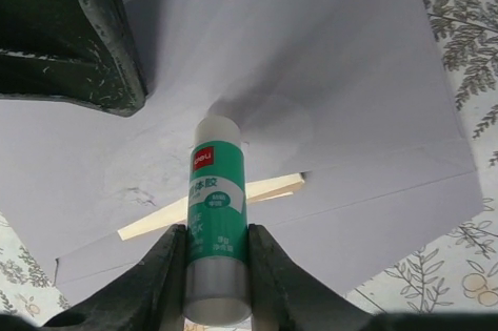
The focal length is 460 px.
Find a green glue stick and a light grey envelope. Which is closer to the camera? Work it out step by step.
Green glue stick: at (217, 277), depth ≈ 12.4 cm
Light grey envelope: at (282, 33), depth ≈ 16.2 cm
Depths: 12.4 < 16.2
Closer: green glue stick
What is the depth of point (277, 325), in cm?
7.6
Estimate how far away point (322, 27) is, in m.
0.16
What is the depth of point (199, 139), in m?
0.16
